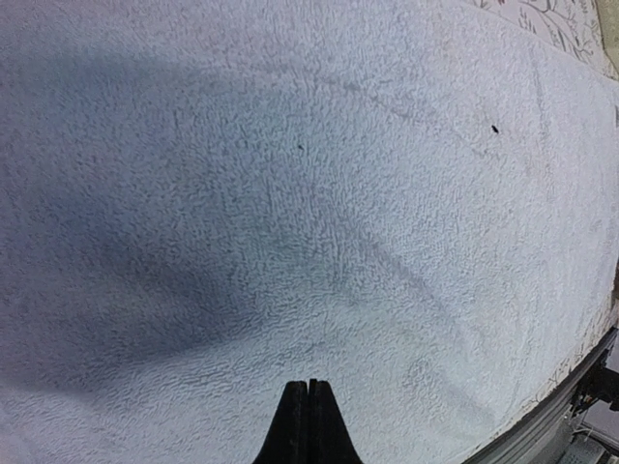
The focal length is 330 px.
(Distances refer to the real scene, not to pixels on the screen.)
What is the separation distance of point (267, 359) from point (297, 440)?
0.197 ft

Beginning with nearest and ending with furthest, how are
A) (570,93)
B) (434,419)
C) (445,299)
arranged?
(445,299) < (434,419) < (570,93)

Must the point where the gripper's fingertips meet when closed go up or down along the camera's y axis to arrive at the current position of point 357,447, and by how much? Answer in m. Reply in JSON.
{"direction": "down", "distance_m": 0.072}

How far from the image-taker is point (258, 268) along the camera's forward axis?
0.12m

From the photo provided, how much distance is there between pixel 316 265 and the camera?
125mm

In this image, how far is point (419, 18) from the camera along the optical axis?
5.06 inches

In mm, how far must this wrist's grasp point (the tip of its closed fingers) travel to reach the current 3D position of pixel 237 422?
51

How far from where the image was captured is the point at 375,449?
16.4 centimetres

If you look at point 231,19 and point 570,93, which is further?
point 570,93

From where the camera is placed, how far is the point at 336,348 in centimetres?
13.6

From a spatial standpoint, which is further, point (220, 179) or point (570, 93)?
point (570, 93)

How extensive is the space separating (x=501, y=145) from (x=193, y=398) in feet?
0.67

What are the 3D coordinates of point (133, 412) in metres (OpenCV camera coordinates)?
(-0.067, 0.071, 0.102)

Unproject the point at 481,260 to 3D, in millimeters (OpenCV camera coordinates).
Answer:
(101, 19, 172)

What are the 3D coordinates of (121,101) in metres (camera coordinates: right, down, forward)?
(-0.058, -0.039, 0.087)

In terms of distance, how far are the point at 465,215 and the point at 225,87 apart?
5.16 inches

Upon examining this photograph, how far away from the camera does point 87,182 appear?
0.09 meters

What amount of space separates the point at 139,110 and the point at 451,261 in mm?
155

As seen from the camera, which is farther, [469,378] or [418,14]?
[469,378]

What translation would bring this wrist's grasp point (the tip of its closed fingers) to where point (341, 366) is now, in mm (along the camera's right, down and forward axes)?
(16, 11, 46)

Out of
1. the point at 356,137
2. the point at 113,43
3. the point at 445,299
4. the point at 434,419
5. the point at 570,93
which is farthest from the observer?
the point at 570,93

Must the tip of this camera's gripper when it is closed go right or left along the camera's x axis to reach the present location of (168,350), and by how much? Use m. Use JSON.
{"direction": "left", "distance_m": 0.049}

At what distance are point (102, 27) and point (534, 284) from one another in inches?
11.79

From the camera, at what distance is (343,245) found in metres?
0.13

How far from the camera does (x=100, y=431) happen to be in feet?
0.32

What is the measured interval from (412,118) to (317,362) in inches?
4.48

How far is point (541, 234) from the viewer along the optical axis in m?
0.21
